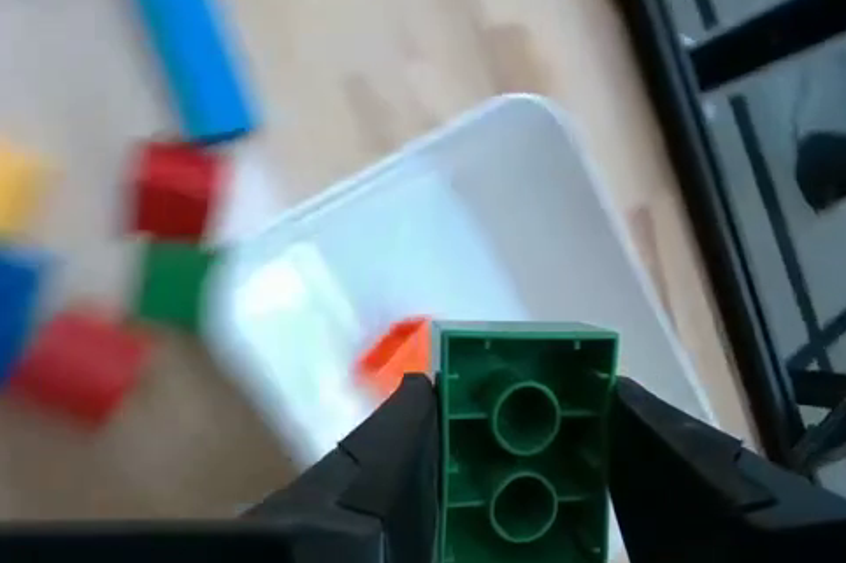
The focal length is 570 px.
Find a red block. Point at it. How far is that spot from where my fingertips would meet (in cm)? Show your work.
Where the fingertips would meet: pixel (522, 399), depth ≈ 10.9 cm
Red block: pixel (76, 376), depth ≈ 18.3 cm
Ahead = object depth − fingertip depth = 18.3 − 10.9 = 7.4 cm
Right of the fingertips ≈ -13.8 cm
Down from the fingertips ≈ 0.6 cm
Total distance = √(ahead² + right² + down²) = √(7.4² + (-13.8)² + 0.6²) = 15.7 cm
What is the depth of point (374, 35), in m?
0.258
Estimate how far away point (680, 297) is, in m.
0.347
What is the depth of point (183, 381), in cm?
21.5
